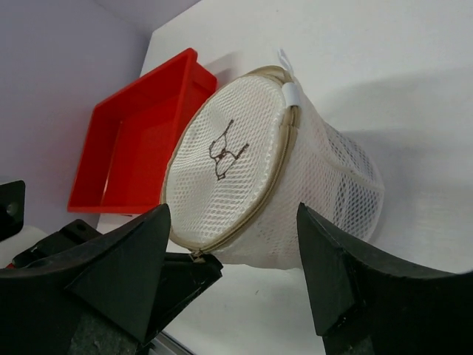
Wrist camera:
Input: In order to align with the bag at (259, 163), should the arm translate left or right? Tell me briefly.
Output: The answer is right.
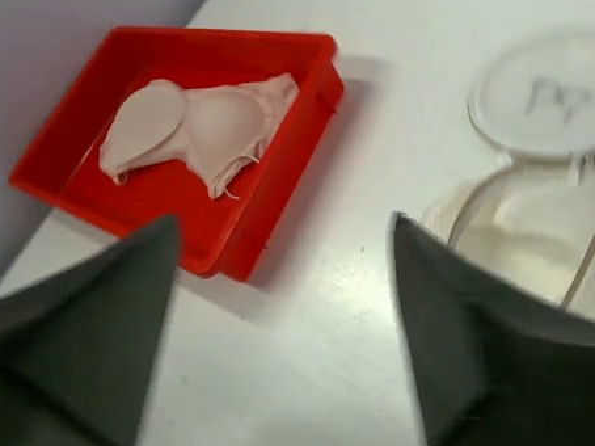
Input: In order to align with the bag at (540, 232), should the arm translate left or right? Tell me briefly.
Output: The answer is right.
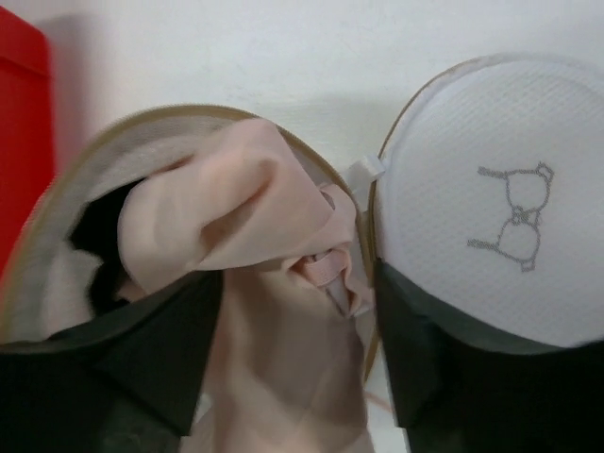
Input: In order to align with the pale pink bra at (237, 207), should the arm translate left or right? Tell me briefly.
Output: The answer is left.
